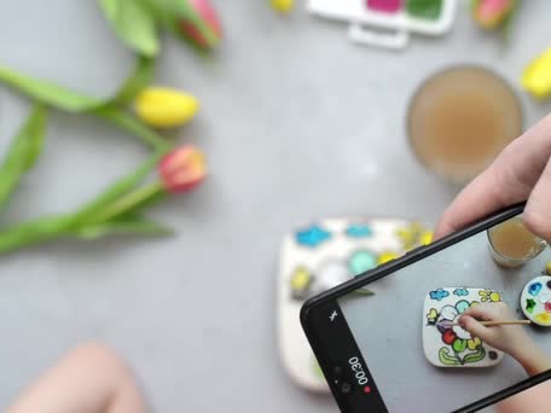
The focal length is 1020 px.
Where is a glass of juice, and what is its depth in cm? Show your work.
Pixel: (462, 121)
Edges: (422, 163), (502, 79)
Apparent size = sqrt((502 - 422)^2 + (163 - 79)^2) = 116 px
True size: about 8.0 cm
Depth = focal length * true size / apparent size = 1020 * 8.0 / 116 = 70.3 cm
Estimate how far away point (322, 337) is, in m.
0.57
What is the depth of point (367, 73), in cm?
72.7
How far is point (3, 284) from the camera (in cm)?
73.7
